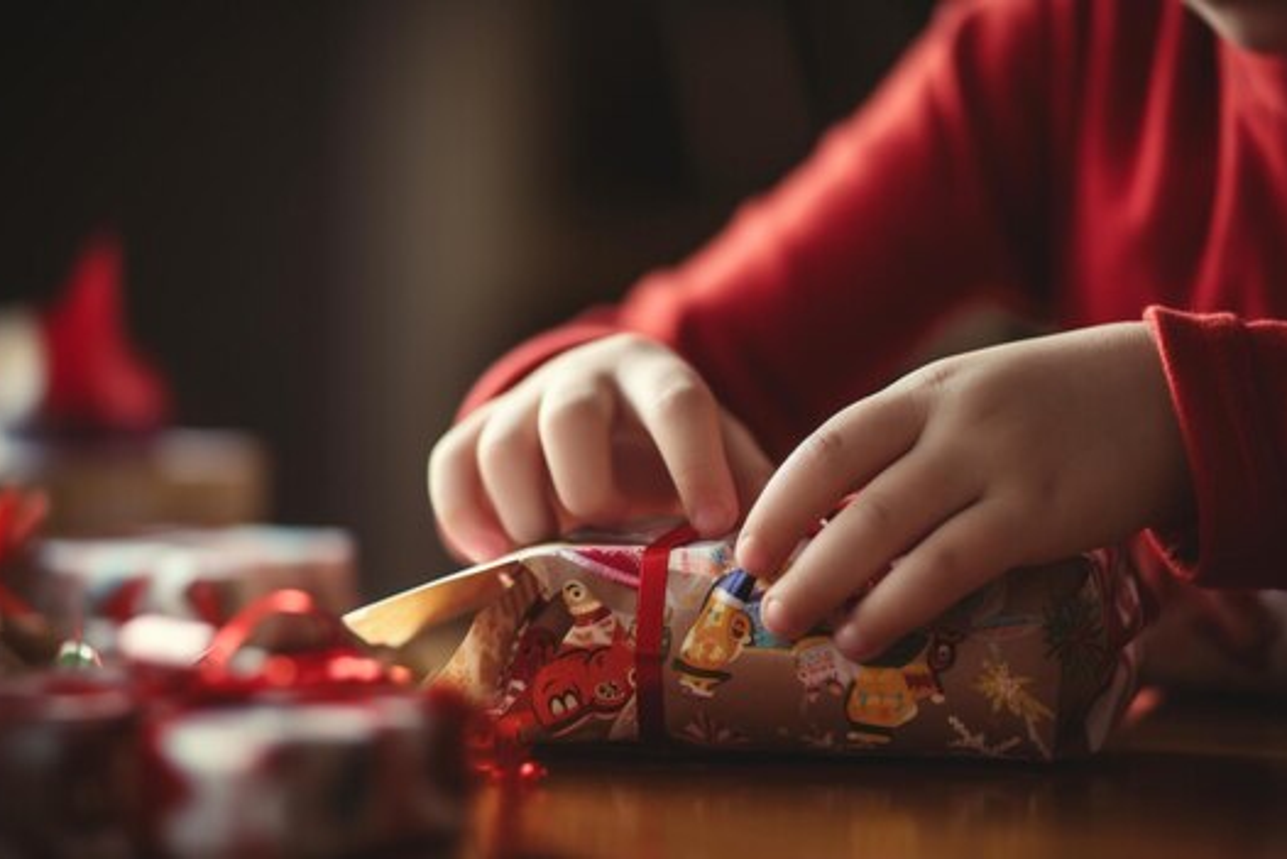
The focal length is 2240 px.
From end to end, how long is the sweater cuff at x=1219, y=451? Answer in mm. A rough figure will do. Spell it out.

Seventy-three millimetres

What distance separates the sweater cuff at x=1219, y=451 from the camera? Answer in mm. A rough figure will do. Spell it out.

Five hundred ninety-three millimetres

